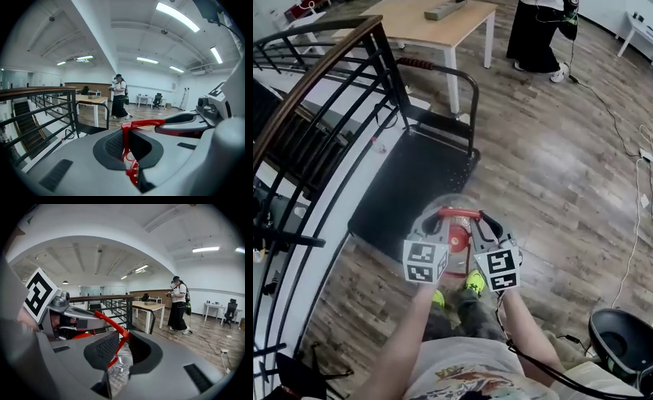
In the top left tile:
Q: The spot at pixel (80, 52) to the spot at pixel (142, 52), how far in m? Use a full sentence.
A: From the spot at pixel (80, 52) to the spot at pixel (142, 52) it is 3.94 meters.
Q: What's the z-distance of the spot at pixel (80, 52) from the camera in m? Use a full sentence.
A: The spot at pixel (80, 52) is at a depth of 2.64 meters.
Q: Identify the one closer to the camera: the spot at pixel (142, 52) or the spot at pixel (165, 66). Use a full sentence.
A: Comparing the spot at pixel (142, 52) and the spot at pixel (165, 66), the smaller distance from the camera belongs to the spot at pixel (142, 52).
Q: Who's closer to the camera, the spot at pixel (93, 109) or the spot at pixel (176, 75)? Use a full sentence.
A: Between the spot at pixel (93, 109) and the spot at pixel (176, 75), the one more in the foreground is the spot at pixel (93, 109).
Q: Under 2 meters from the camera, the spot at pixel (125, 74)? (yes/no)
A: no
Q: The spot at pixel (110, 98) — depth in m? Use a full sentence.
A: The distance between the lens and the spot at pixel (110, 98) is 4.57 meters.
